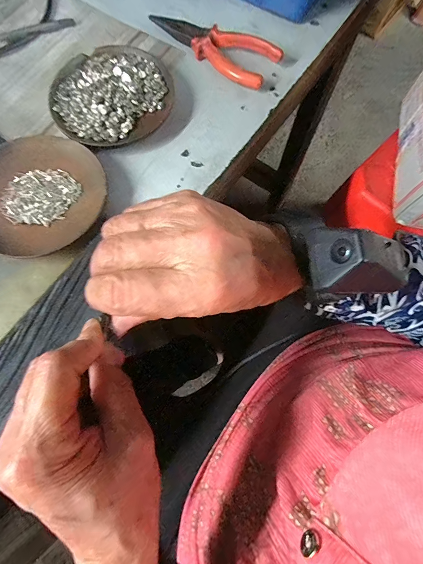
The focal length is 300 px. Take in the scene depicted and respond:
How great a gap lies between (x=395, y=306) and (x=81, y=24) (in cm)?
42.3

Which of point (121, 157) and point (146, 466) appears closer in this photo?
point (146, 466)

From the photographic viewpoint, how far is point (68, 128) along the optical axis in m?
0.271

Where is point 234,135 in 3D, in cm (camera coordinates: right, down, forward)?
(2.2, -13.9, 28.5)

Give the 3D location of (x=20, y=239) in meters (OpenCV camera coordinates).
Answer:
(-0.154, -0.035, 0.242)

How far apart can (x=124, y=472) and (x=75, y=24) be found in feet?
1.406

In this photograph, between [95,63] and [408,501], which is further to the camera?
[95,63]

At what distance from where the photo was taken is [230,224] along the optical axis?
0.152m

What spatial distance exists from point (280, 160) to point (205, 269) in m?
0.699

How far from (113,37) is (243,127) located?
18.1cm

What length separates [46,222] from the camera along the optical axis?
250 millimetres

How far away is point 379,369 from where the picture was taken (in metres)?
0.218

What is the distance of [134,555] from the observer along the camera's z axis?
0.140m

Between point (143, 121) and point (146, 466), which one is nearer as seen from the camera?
point (146, 466)

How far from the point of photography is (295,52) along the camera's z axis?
313 mm

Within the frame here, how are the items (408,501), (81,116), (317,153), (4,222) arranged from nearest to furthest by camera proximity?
(408,501) < (4,222) < (81,116) < (317,153)

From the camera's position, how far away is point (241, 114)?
29.1 cm

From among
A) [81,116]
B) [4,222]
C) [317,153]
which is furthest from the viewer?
[317,153]

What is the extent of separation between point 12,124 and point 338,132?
111.7 centimetres

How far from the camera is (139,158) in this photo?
277mm

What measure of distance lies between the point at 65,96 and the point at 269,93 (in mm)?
196

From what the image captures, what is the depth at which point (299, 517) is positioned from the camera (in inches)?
6.86

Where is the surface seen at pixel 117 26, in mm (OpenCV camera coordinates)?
(-102, -279, 328)
